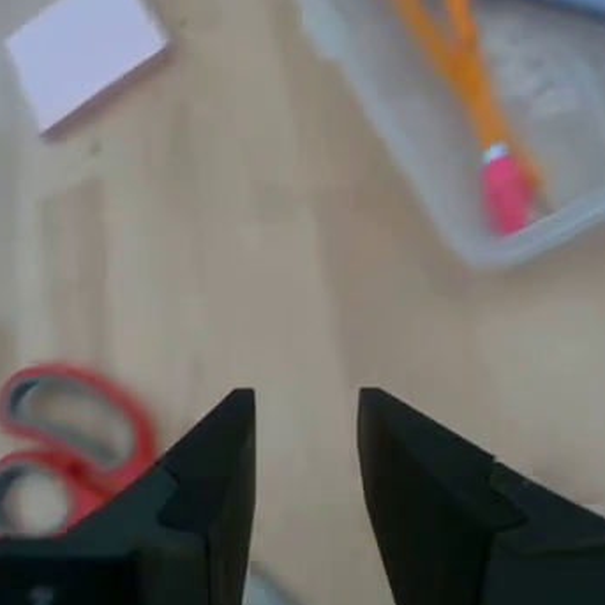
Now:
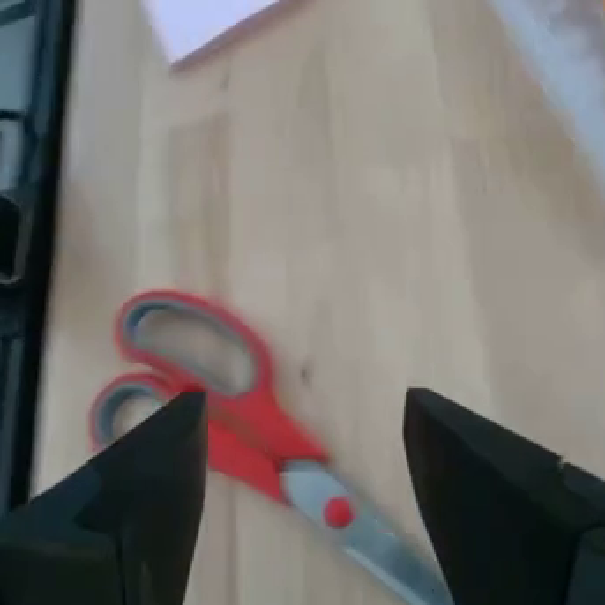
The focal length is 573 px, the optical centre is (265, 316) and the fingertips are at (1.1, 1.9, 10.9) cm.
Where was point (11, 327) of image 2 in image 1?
out of view
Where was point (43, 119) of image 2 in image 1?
out of view
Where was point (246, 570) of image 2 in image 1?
out of view
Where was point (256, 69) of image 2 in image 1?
[125, 132]
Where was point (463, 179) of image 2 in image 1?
[321, 232]
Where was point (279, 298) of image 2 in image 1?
[156, 364]
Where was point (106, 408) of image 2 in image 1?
out of view
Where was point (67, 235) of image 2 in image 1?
out of view
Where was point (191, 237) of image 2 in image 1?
[69, 309]
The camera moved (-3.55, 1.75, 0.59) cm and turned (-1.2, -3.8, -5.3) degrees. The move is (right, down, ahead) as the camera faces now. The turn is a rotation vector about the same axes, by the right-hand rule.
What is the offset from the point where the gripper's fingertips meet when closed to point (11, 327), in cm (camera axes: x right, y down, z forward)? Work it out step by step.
Match in image 1: out of view, so can't triangulate
Depth by eye ~ 25.6 cm
Right of the camera = (x - centre x) * depth / focal length = (11 - 265) * 25.6 / 573 = -11.3 cm
Down from the camera = (y - centre y) * depth / focal length = (327 - 316) * 25.6 / 573 = 0.5 cm
Offset = (right, down, depth) - fingertips = (-11.3, 0.5, 25.6) - (1.1, 1.9, 10.9) = (-12.4, -1.4, 14.7) cm
Would the fingertips close on that exact spot? no
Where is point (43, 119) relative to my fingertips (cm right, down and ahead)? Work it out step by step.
Match in image 1: out of view, so can't triangulate
Depth by eye ~ 29.7 cm
Right of the camera = (x - centre x) * depth / focal length = (43 - 265) * 29.7 / 573 = -11.5 cm
Down from the camera = (y - centre y) * depth / focal length = (119 - 316) * 29.7 / 573 = -10.2 cm
Offset = (right, down, depth) - fingertips = (-11.5, -10.2, 29.7) - (1.1, 1.9, 10.9) = (-12.6, -12.1, 18.8) cm
Would the fingertips close on that exact spot? no
